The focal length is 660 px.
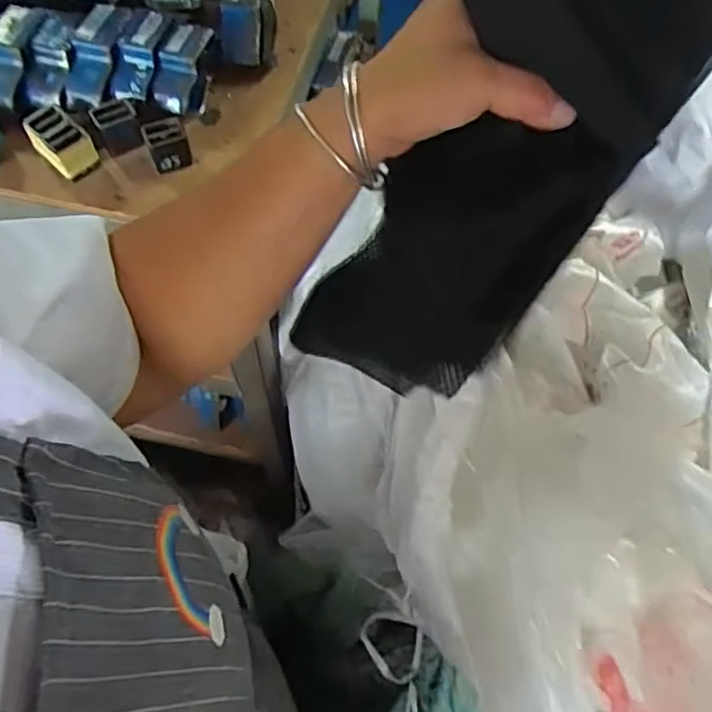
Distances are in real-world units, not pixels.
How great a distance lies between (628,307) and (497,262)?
366 millimetres

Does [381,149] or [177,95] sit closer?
[381,149]

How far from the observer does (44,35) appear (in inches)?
19.62

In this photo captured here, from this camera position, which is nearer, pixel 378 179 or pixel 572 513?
pixel 378 179

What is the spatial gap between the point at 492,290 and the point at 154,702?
0.234m

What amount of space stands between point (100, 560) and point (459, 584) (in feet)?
1.101

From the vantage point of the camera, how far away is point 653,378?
0.599 m

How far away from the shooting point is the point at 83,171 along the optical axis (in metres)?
0.499

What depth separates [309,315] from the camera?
403mm

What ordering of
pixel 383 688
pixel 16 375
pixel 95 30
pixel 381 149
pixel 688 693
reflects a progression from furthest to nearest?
pixel 383 688
pixel 688 693
pixel 95 30
pixel 381 149
pixel 16 375

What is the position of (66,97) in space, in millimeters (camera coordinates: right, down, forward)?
(-223, -199, 510)

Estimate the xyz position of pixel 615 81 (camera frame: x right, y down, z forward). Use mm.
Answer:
(126, -133, 322)

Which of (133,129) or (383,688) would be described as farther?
(383,688)

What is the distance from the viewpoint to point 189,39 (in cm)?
50.1

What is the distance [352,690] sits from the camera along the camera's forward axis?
2.909 feet

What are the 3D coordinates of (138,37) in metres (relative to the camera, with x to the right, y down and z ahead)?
(-0.164, -0.241, 0.499)

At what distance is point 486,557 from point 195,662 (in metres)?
0.306

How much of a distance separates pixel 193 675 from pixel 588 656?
448mm

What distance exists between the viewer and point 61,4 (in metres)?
0.519

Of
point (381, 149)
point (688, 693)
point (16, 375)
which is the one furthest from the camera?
point (688, 693)

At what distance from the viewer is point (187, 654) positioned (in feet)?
0.856

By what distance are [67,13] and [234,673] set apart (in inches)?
19.35

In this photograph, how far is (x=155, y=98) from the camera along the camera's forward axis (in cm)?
51.5
